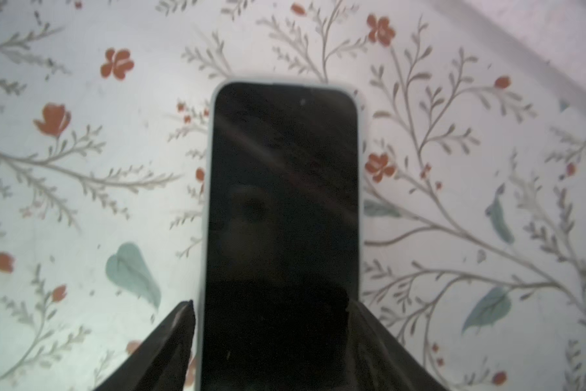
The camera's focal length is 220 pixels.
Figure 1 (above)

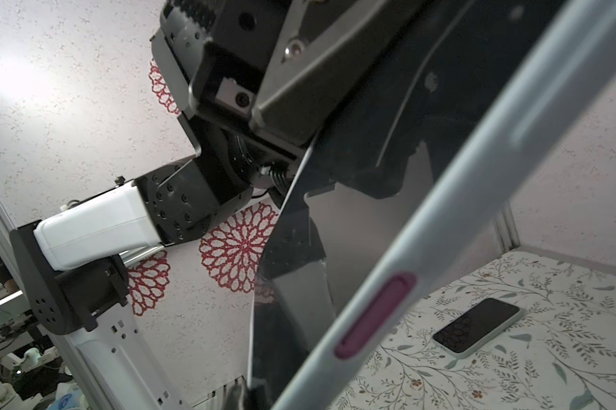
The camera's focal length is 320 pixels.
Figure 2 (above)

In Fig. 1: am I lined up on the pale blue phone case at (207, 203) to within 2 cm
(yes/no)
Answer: no
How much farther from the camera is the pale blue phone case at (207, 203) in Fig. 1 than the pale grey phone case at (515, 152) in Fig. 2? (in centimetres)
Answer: 6.8
